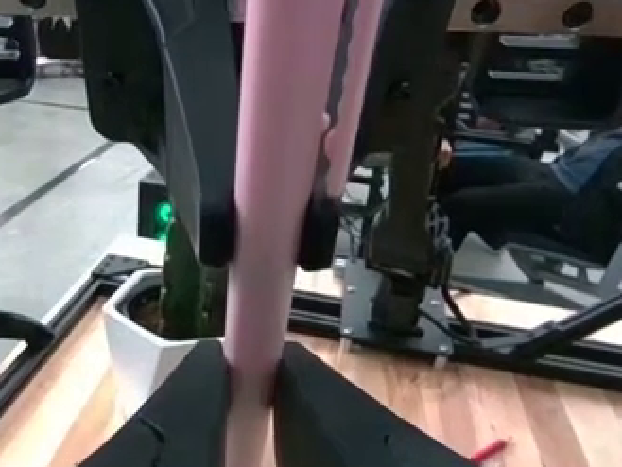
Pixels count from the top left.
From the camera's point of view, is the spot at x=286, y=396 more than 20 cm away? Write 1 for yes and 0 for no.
0
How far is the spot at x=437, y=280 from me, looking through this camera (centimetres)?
about 72.3 cm
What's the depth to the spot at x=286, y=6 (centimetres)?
about 7.0 cm
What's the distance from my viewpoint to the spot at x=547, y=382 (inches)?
about 28.8 in
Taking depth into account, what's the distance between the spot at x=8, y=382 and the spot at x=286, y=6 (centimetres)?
about 58.5 cm
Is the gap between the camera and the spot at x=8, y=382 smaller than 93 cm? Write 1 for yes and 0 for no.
1
